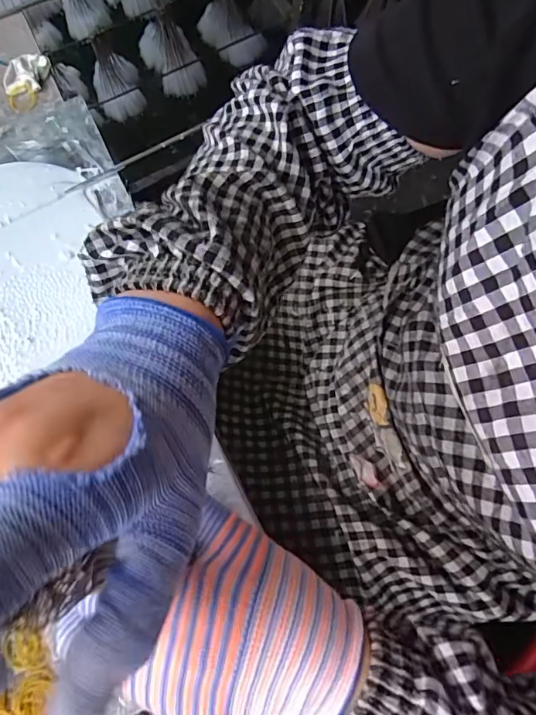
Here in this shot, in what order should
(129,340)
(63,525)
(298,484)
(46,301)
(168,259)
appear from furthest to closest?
(298,484)
(46,301)
(168,259)
(129,340)
(63,525)

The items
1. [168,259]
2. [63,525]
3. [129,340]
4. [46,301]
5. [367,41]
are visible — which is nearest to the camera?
[63,525]

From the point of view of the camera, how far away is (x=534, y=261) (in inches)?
9.10

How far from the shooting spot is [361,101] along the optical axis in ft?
0.905

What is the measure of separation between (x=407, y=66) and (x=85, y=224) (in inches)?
12.82

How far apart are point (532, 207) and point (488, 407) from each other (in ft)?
0.352

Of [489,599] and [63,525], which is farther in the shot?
[489,599]

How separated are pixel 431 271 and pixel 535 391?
188mm

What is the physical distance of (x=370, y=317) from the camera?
50.6 centimetres

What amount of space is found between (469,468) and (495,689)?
115mm

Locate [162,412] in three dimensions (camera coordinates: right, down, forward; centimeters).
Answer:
(-3.6, 1.8, 16.3)

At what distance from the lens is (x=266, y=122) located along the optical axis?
0.287m

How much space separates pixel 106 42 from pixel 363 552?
1.053 m

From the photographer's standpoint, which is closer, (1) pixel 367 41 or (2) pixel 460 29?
(2) pixel 460 29

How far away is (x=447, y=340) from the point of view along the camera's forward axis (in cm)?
29.8

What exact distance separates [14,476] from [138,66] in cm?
119.5

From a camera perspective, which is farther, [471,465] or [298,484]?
[298,484]

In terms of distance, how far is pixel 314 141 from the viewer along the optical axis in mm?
288

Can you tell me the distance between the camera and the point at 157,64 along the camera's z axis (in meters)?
1.059

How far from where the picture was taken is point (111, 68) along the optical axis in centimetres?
97.5

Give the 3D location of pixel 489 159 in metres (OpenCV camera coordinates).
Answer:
(0.115, -0.105, 0.256)

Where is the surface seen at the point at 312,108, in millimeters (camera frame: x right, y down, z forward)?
(27, -152, 282)

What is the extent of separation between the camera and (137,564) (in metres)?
0.158
